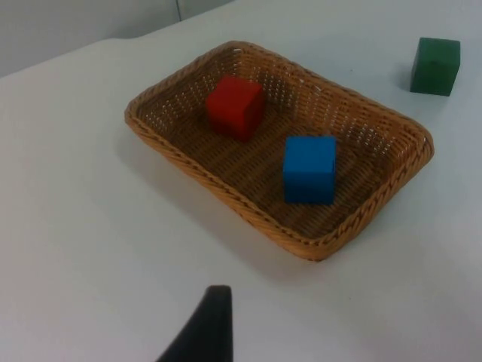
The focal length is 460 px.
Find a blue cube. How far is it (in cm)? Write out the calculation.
Position in the image: (310, 156)
Endpoints: (309, 136), (309, 202)
Span in the image = 202 - 136 = 66 px
Actual span ≈ 6.7 cm
Depth = focal length * actual span / span in the image = 460 * 6.7 / 66 = 46.7 cm
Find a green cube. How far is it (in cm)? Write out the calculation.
Position in the image: (437, 59)
Endpoints: (433, 93), (439, 39)
Span in the image = sqrt((439 - 433)^2 + (93 - 39)^2) = 54 px
Actual span ≈ 6.6 cm
Depth = focal length * actual span / span in the image = 460 * 6.6 / 54 = 56.2 cm
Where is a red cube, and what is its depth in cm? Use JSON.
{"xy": [235, 105], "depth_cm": 51.6}
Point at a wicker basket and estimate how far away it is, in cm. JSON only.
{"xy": [384, 146], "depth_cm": 49.9}
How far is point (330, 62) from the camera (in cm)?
65.5
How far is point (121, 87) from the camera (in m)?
0.65
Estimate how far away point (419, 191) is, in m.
0.50
